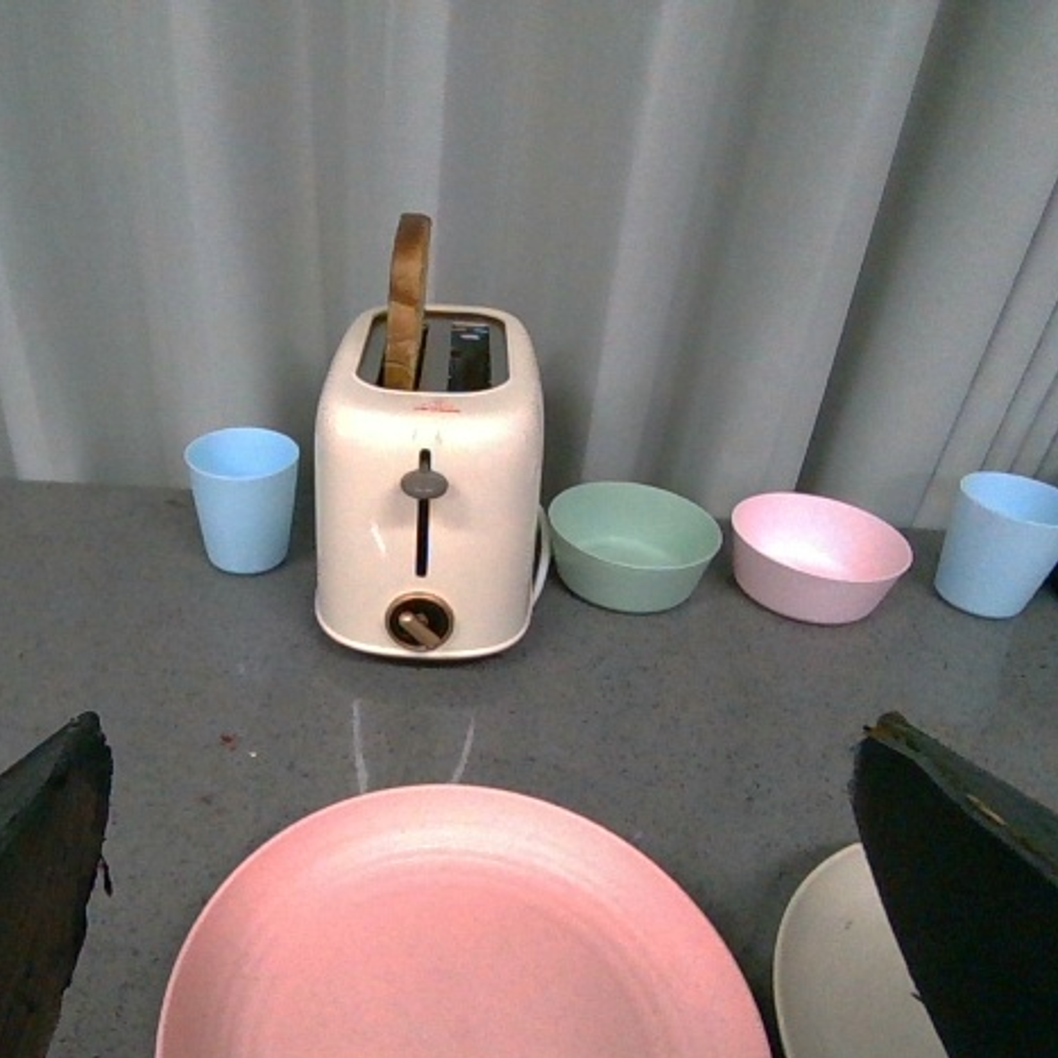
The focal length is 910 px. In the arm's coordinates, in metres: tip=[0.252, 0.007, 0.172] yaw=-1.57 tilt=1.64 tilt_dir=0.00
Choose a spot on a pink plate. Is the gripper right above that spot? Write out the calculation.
Pink plate: at (456, 954)
Spot straight below the gripper: below the image
Error right in the image ~ 0.025 m
Error up in the image ~ 0.196 m
Image right, in the arm's axes = (cos(yaw), sin(yaw)) = (cos(-1.57), sin(-1.57)) = (0.001, -1.000)
Image up, in the arm's axes = (-sin(yaw), cos(yaw)) = (1.000, 0.001)
Move = error right * image right + error up * image up = 0.025 * (0.001, -1.000) + 0.196 * (1.000, 0.001) = (0.196, -0.025) m
New position = tip + move = (0.252, 0.007) + (0.196, -0.025) = (0.448, -0.018) m
Length of the move = sqrt(0.196**2 + (-0.025)**2) = 0.198 m
Lined up (within 0.02 m)? 0.198 >= 0.02, so no
